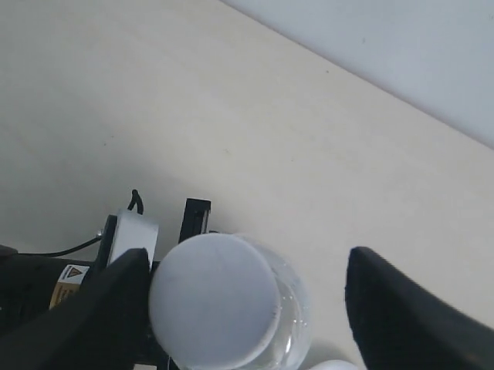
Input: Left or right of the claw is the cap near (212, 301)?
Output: Left
